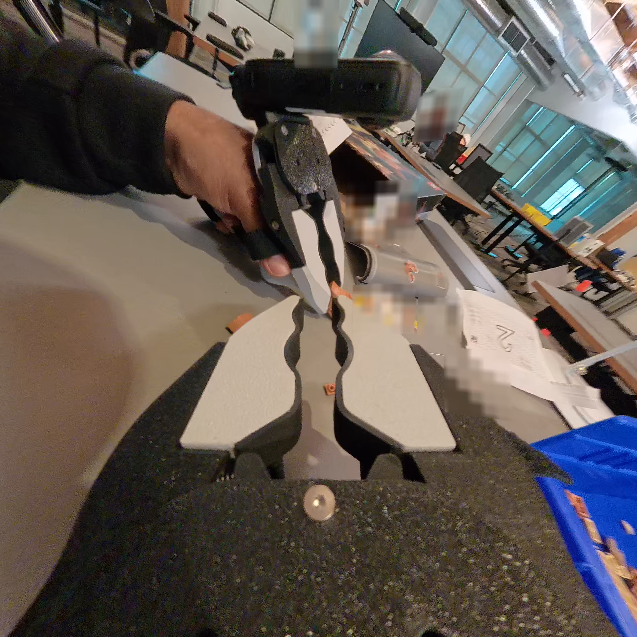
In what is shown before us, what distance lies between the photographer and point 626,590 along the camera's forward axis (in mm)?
204

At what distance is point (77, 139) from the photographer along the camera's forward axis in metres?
0.189

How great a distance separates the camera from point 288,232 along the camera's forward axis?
189 millimetres

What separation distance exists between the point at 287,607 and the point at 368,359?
0.199 feet

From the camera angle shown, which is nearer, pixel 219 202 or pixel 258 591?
pixel 258 591

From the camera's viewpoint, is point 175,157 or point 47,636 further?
point 175,157

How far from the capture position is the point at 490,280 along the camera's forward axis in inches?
23.61

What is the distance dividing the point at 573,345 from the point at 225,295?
1.843m

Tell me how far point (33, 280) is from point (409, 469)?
0.220m

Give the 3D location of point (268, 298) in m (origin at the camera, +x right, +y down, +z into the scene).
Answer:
(-0.045, -0.018, 0.240)

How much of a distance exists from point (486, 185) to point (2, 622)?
3531mm

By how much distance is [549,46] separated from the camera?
4.462 meters

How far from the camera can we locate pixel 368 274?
0.306 m

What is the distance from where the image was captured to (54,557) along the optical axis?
3.91 inches

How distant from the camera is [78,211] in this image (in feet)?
0.674

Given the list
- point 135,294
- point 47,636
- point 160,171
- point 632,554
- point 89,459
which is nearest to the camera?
point 47,636

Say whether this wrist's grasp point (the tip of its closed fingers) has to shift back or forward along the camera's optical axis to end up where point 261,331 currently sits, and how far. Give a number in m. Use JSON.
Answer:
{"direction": "back", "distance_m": 0.044}

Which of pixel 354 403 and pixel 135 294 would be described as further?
pixel 135 294

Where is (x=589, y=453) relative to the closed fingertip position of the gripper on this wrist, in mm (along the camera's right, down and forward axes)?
(200, 109, 53)

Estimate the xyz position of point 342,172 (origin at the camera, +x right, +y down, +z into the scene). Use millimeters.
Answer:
(50, -299, 547)

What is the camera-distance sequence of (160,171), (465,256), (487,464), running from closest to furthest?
(487,464)
(160,171)
(465,256)

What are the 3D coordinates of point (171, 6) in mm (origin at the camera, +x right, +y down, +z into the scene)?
(-1031, -2190, 1877)

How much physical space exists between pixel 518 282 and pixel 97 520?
17.686 feet

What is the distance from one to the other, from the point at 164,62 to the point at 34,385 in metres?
0.688

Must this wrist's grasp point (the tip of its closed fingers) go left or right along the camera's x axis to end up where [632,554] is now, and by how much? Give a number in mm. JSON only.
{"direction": "right", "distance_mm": 280}

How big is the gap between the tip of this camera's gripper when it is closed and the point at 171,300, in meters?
0.116

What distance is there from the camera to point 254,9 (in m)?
4.209
